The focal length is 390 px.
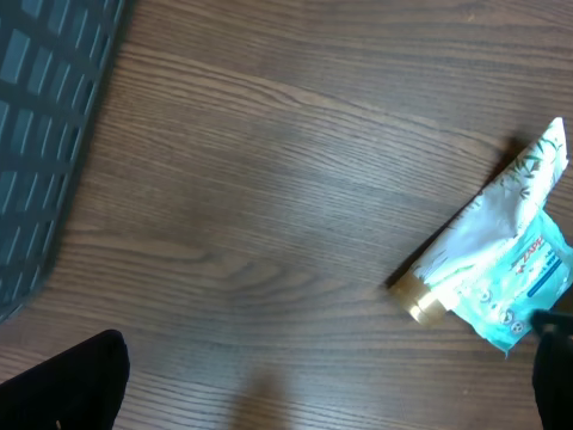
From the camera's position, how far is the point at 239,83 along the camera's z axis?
1.148ft

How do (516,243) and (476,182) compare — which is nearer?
(516,243)

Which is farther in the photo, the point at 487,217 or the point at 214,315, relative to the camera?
the point at 214,315

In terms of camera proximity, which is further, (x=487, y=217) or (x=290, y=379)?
(x=290, y=379)

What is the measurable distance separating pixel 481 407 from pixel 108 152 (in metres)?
0.423

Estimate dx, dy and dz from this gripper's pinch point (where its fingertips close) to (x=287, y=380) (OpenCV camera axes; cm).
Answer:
(-0.8, 12.0, 26.6)

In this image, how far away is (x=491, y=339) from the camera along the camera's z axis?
1.106 ft

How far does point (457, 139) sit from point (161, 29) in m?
0.284

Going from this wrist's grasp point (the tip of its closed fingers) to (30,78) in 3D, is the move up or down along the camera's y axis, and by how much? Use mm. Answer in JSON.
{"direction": "up", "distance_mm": 113}

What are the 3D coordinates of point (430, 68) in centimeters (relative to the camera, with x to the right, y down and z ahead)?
(13.4, -13.6, 34.8)

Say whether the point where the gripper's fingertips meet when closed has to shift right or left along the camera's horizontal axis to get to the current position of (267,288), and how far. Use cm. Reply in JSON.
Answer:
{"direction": "left", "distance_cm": 2.5}

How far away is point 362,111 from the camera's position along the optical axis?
0.350 metres

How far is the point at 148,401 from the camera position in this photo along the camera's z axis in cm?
36.2

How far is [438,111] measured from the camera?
350mm

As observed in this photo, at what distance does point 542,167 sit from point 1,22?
1.206ft

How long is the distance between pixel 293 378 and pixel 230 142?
22.3cm

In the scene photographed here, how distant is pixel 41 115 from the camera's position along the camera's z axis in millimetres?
262

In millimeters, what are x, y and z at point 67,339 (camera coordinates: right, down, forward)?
(-192, 110, 360)

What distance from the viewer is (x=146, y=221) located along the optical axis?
355 mm

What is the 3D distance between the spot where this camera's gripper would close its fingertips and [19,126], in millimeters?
238

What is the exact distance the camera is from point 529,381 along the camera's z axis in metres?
0.083

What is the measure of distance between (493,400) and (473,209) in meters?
0.192

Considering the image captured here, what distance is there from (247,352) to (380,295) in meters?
0.133

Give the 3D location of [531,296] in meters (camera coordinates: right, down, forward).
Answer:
(0.221, 0.074, 0.327)

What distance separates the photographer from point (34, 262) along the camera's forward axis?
0.321 meters
